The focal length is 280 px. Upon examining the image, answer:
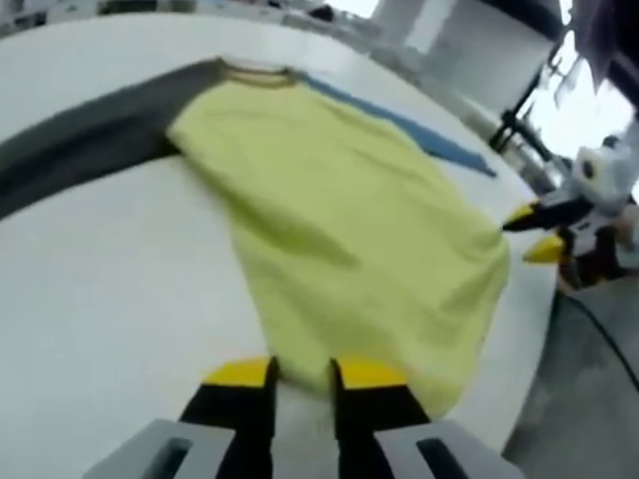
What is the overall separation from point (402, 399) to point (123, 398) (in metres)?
0.108

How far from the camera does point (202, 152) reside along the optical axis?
178 millimetres

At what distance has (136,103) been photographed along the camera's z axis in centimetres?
20.4

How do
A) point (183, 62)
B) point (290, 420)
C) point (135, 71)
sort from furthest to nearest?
1. point (183, 62)
2. point (135, 71)
3. point (290, 420)

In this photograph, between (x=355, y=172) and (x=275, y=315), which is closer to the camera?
(x=275, y=315)

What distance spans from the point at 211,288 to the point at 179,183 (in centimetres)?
8.2

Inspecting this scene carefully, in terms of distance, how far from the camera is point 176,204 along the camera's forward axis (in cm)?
15.8

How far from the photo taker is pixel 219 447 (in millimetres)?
51

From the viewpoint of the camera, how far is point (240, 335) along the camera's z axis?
0.124 m

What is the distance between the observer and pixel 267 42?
1.839ft

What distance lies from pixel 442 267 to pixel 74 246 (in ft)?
0.815

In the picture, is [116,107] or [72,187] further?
[116,107]

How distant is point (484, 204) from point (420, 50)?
452.1 centimetres

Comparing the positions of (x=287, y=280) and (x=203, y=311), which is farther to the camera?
(x=287, y=280)

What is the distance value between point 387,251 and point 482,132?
225.4 cm

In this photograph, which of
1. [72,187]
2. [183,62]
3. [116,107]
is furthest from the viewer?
[183,62]

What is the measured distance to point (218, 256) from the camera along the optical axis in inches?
5.79

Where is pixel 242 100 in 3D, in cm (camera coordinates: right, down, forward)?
(-8.3, -15.3, 27.6)

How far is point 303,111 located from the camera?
0.313 metres

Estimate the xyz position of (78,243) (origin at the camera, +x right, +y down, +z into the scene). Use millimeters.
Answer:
(-130, 2, 112)

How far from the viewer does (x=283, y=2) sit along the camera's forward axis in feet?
6.154

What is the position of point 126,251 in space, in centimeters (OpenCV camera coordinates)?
(-10.1, 0.6, 12.4)

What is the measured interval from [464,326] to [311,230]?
132 mm
